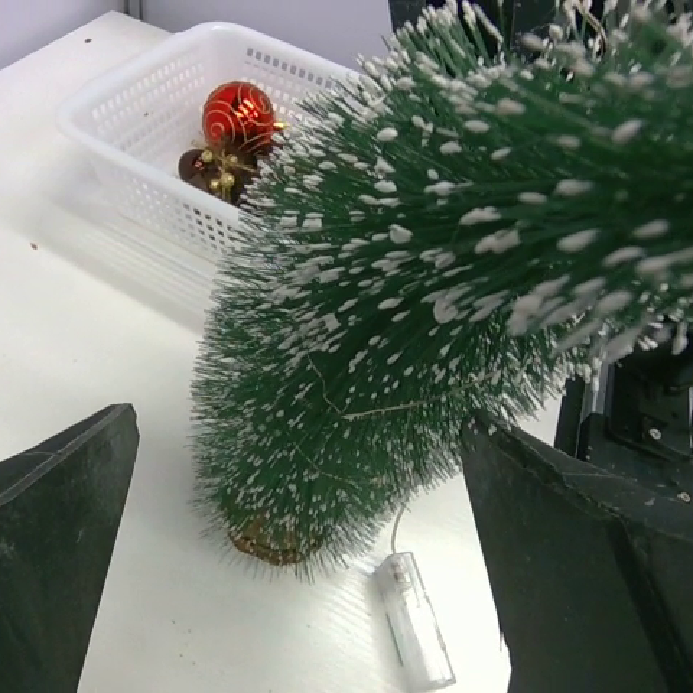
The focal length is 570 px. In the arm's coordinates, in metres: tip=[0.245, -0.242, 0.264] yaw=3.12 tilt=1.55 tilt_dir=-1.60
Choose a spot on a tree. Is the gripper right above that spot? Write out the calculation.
Tree: at (478, 223)
Going straight down, the gripper lands at: (246, 634)
Error right in the image ≈ 0.030 m
Error up in the image ≈ 0.012 m
Image right, in the arm's axes = (cos(yaw), sin(yaw)) = (cos(3.12), sin(3.12)) = (-1.000, 0.022)
Image up, in the arm's axes = (-sin(yaw), cos(yaw)) = (-0.022, -1.000)
Move = error right · image right + error up · image up = 0.030 · (-1.000, 0.022) + 0.012 · (-0.022, -1.000) = (-0.030, -0.011) m
Goal = tip + move = (0.245, -0.242) + (-0.030, -0.011) = (0.215, -0.253) m
Distance to move = √((-0.030)² + (-0.011)²) = 0.032 m
Lined up (within 0.02 m)? 0.032 ≥ 0.02, so no
